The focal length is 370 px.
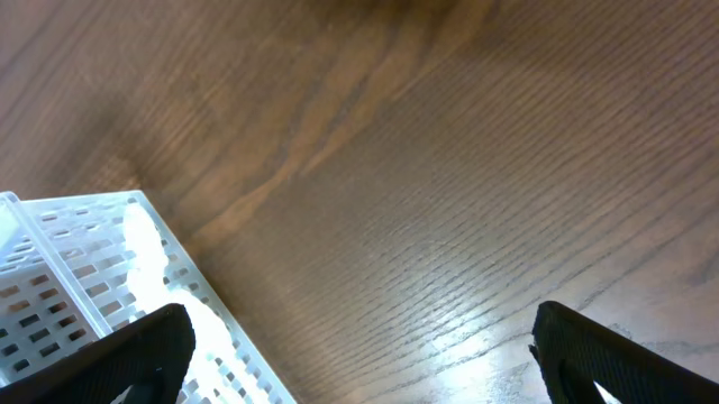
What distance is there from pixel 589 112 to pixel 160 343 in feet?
0.705

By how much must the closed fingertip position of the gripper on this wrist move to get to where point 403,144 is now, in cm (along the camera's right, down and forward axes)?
(2.9, -6.9, 12.8)

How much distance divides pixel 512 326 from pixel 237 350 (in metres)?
0.194

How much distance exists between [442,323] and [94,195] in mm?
253

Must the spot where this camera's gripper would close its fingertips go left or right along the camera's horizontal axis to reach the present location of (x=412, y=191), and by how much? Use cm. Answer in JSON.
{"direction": "right", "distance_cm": 3.5}

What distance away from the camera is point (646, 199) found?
7.52 inches

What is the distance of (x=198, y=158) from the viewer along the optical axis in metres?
0.268

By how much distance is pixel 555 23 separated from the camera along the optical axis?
0.188 meters

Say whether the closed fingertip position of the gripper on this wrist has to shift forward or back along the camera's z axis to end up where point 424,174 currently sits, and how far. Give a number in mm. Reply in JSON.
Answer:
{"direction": "forward", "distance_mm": 128}

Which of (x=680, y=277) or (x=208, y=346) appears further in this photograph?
(x=208, y=346)

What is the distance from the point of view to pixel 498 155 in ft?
0.683

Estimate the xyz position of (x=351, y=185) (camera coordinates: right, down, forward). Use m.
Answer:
(-0.003, -0.010, 0.237)

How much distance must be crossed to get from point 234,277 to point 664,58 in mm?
295

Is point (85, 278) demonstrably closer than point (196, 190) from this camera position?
Yes

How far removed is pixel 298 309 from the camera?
268 mm

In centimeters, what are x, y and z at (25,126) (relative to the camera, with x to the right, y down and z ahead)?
(-28.8, -6.5, 31.4)

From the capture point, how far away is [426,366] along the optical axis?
247 mm

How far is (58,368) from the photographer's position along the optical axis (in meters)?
0.061

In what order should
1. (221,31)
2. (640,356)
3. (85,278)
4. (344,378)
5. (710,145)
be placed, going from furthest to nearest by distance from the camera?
1. (344,378)
2. (221,31)
3. (85,278)
4. (710,145)
5. (640,356)

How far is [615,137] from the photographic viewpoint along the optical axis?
0.190 m

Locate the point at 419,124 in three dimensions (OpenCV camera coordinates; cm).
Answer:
(3.8, -4.6, 21.8)

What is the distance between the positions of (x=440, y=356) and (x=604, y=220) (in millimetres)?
130

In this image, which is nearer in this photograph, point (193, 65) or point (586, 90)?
point (586, 90)

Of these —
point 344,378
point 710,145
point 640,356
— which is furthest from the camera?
point 344,378

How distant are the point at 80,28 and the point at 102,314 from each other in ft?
0.722

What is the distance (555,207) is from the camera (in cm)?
20.5

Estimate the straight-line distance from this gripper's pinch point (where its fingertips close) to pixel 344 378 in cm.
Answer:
19.9
